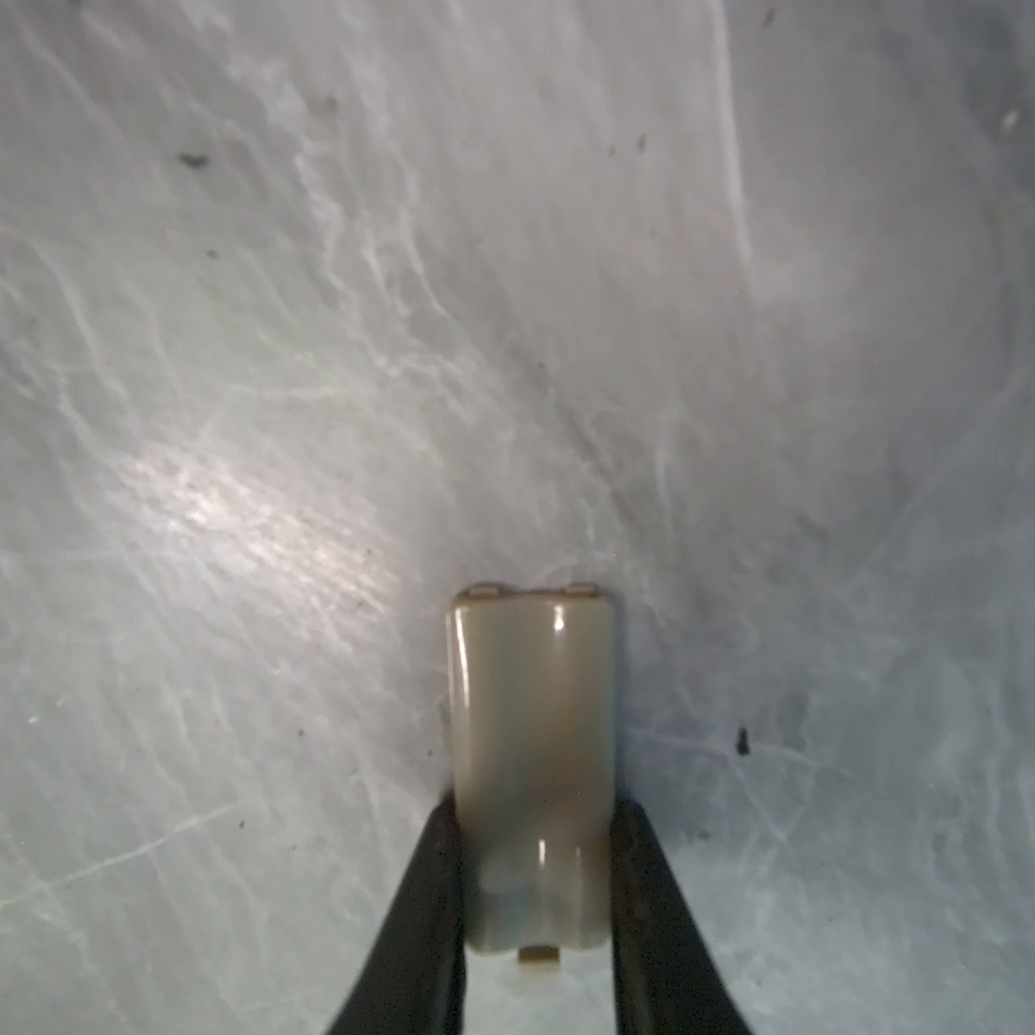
**Question:** Can you tell whether the small beige battery cover at (534, 652) is broader than 4.8 centimetres?
A) No
B) Yes
**Answer:** A)

**Question:** How long is the small beige battery cover at (534, 652) physically?
A) 5.6 centimetres
B) 8.0 centimetres
C) 11.4 centimetres
**Answer:** A)

**Question:** Guess how far the small beige battery cover at (534, 652) is from the lens.
A) 5.0 centimetres
B) 13.3 centimetres
C) 8.2 centimetres
**Answer:** C)

